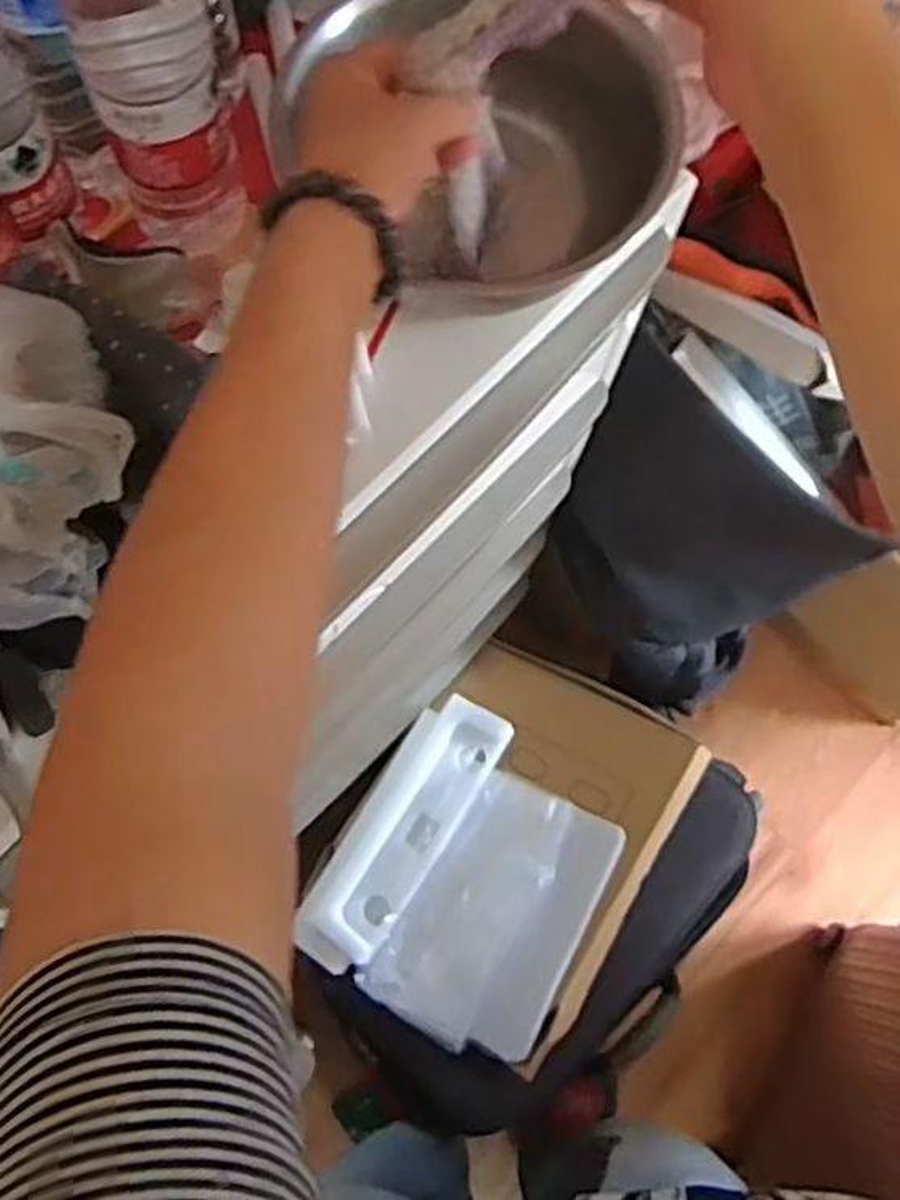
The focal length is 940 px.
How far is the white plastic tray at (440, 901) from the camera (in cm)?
109.4
